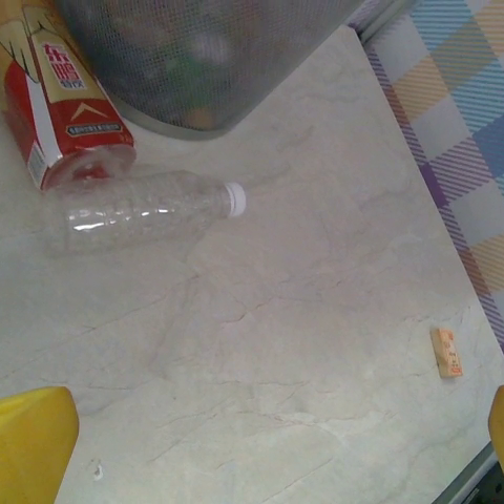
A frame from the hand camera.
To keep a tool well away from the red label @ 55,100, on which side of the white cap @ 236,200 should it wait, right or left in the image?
Right.
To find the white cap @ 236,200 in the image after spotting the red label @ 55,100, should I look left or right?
Right.
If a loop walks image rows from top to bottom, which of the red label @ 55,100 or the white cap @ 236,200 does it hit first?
The red label.
